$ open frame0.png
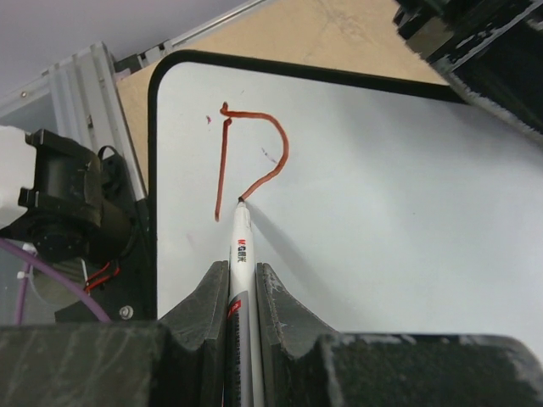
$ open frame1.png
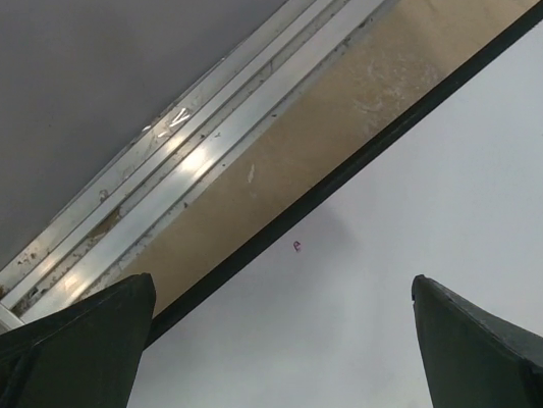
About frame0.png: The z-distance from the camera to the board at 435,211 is 0.15 m.
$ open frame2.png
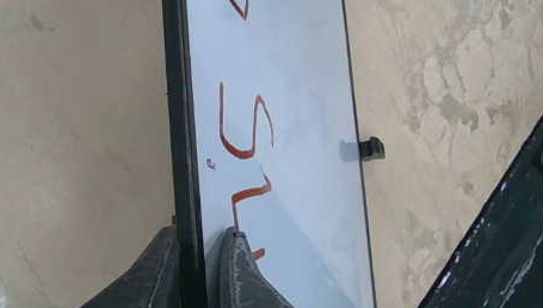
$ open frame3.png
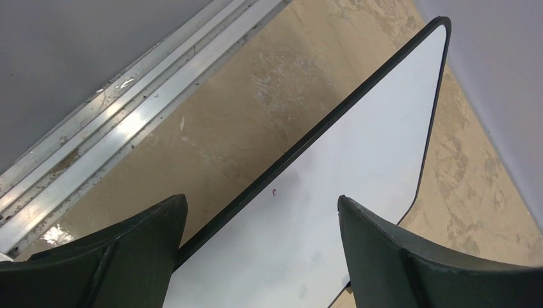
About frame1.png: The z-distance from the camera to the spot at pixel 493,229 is 0.23 m.
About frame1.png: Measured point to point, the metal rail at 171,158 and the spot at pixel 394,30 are 0.21 m apart.
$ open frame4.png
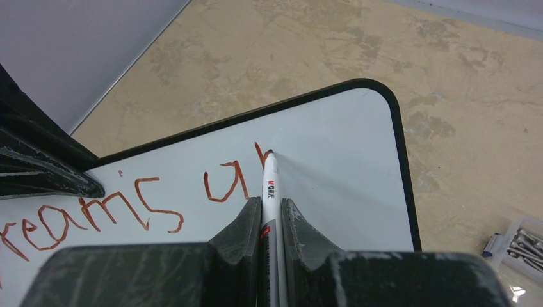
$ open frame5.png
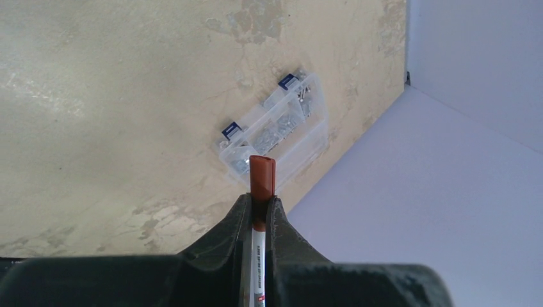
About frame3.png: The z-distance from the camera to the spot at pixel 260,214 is 0.17 m.
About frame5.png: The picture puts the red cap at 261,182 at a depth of 0.14 m.
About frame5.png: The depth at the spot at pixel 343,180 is 0.79 m.
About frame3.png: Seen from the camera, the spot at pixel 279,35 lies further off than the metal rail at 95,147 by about 0.07 m.
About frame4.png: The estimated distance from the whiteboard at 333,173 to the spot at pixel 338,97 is 0.05 m.
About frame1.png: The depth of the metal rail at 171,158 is 0.35 m.
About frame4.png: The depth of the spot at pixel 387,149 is 0.18 m.
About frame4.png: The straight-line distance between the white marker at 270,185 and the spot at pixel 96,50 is 0.62 m.
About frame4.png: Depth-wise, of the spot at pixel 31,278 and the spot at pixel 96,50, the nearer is the spot at pixel 31,278.
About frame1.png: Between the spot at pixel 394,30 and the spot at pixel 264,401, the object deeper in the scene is the spot at pixel 394,30.
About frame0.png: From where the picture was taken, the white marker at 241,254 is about 0.13 m away.
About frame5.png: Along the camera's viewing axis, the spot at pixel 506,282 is 0.58 m out.
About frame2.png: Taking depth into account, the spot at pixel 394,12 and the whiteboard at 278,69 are 0.29 m apart.
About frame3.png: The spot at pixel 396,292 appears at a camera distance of 0.08 m.
